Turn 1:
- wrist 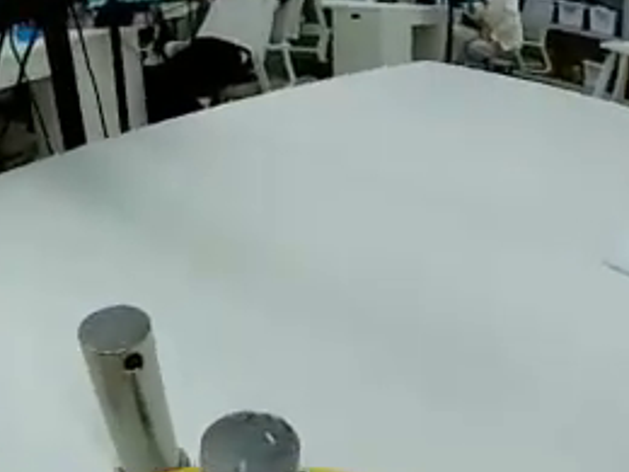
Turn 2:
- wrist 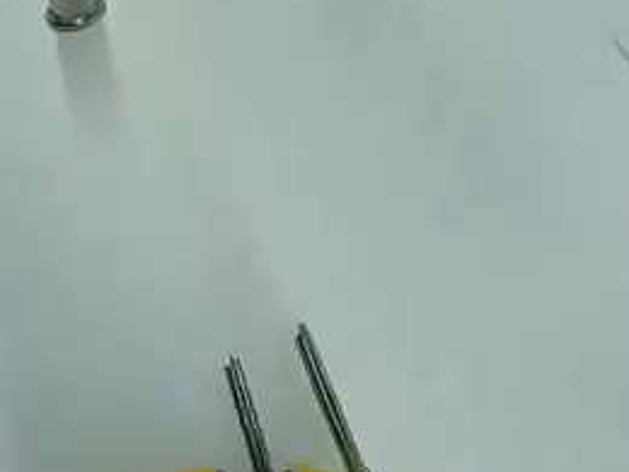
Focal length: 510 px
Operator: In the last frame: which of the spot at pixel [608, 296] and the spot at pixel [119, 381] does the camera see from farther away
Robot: the spot at pixel [608, 296]
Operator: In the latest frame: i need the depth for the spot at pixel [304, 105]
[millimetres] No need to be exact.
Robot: 177 mm
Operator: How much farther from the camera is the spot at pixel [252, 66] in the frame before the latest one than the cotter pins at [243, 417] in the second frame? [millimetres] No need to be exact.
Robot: 2151 mm
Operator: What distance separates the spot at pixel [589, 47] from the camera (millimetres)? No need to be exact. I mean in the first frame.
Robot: 4042 mm
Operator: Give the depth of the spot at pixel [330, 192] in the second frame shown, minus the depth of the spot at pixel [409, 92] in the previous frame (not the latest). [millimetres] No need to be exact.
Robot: -507 mm
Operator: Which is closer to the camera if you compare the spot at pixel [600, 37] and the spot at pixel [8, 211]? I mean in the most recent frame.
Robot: the spot at pixel [8, 211]
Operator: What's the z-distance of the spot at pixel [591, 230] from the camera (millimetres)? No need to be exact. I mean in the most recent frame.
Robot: 175 mm
